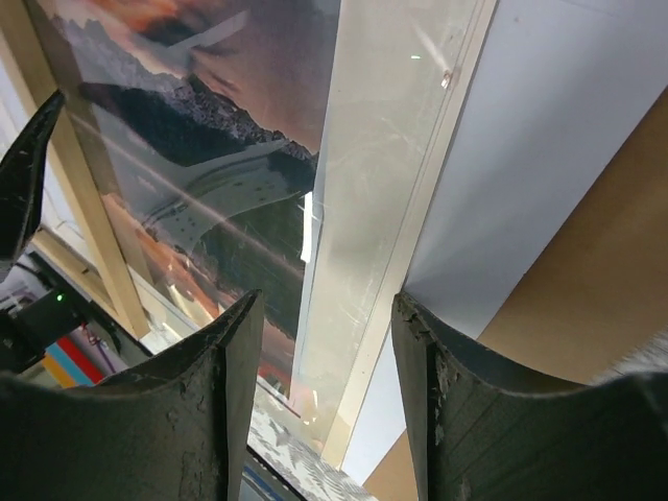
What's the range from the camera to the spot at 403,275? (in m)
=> roughly 0.146m
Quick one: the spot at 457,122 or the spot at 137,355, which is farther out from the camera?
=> the spot at 137,355
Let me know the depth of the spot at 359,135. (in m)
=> roughly 0.124m
